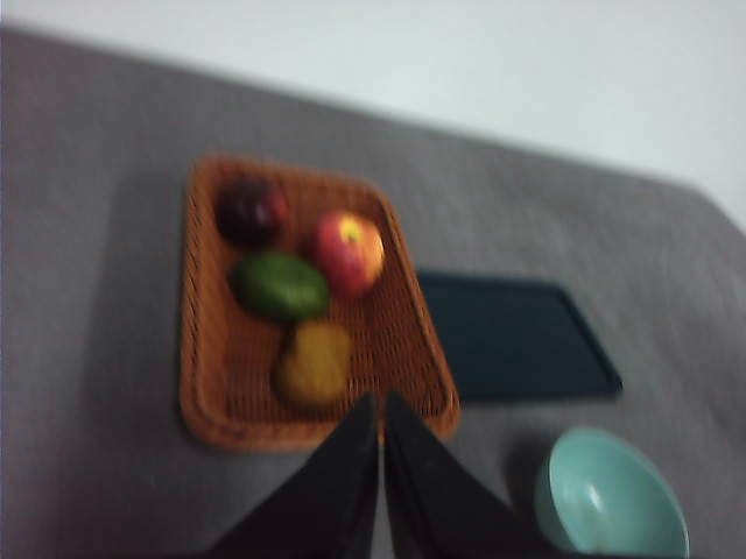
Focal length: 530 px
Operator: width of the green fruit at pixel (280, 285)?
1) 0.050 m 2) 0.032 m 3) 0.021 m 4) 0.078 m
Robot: 4)
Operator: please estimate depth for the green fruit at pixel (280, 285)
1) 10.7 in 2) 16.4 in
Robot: 2)
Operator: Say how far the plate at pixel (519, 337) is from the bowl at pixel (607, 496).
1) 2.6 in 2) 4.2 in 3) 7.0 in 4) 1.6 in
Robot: 3)
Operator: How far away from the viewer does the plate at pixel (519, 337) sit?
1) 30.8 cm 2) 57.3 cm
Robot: 2)
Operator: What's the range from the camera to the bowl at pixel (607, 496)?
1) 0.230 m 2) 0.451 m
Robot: 2)
